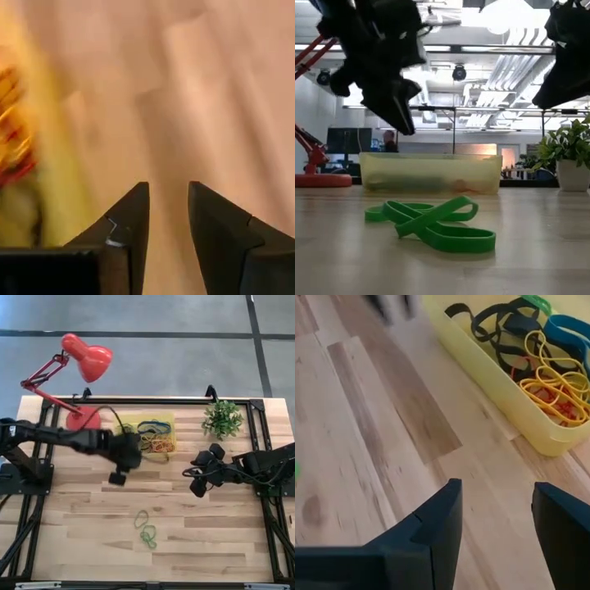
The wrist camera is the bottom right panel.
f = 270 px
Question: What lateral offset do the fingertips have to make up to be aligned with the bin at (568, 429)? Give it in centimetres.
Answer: Maybe 6.0 cm right.

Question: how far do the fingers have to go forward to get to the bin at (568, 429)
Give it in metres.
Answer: The bin at (568, 429): 0.100 m.

